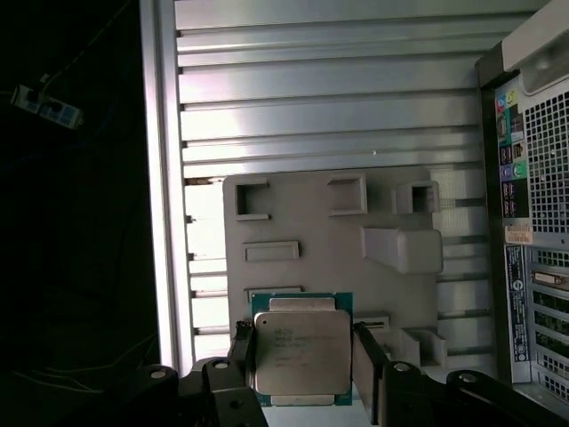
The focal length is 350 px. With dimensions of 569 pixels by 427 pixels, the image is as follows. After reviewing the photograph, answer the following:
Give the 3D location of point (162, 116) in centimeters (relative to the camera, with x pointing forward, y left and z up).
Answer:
(37.5, 12.9, 11.1)

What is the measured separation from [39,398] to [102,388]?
0.227 meters

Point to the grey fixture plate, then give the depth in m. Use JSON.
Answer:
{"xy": [311, 223], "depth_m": 0.365}

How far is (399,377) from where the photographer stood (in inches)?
4.03

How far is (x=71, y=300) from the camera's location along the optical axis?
119.3cm

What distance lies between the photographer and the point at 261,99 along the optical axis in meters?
0.372

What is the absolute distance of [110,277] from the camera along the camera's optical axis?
3.917ft

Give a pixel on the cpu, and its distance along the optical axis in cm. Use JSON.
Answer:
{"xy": [300, 351], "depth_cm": 15.2}

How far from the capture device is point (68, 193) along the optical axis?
46.80 inches

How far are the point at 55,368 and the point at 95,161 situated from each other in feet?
2.387

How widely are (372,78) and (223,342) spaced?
1.052 ft

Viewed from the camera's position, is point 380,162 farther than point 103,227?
No

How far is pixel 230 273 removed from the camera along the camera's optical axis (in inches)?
14.34

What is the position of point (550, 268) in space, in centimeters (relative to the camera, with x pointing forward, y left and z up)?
(31.5, -24.2, -4.3)

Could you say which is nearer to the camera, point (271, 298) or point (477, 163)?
point (271, 298)

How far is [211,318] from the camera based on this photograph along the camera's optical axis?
0.372m

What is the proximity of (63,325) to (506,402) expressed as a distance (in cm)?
140.5

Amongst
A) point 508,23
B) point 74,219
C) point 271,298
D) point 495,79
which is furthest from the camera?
point 74,219

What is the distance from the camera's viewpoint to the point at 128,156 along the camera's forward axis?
119.7 centimetres
